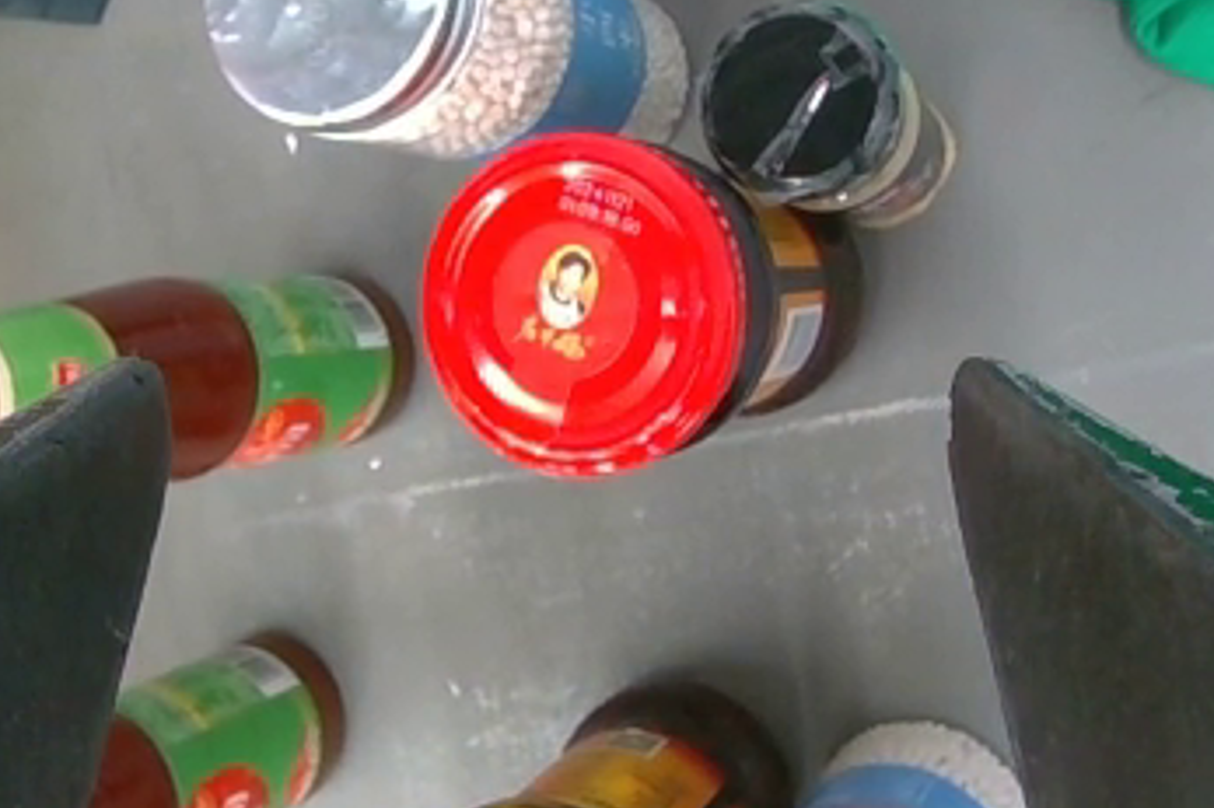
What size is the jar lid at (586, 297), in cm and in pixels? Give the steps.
Real size ≈ 6.4 cm
Edges: (586, 134), (586, 473)
Apparent size = 473 - 134 = 339 px
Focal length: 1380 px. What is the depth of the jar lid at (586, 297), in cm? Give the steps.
Depth = focal length * real size / apparent size = 1380 * 6.4 / 339 = 26.1 cm
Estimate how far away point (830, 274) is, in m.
0.34
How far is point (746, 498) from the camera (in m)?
0.39
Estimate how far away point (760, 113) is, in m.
0.28
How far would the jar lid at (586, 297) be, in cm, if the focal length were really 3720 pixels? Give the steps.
Depth = focal length * real size / apparent size = 3720 * 6.4 / 339 = 70.2 cm
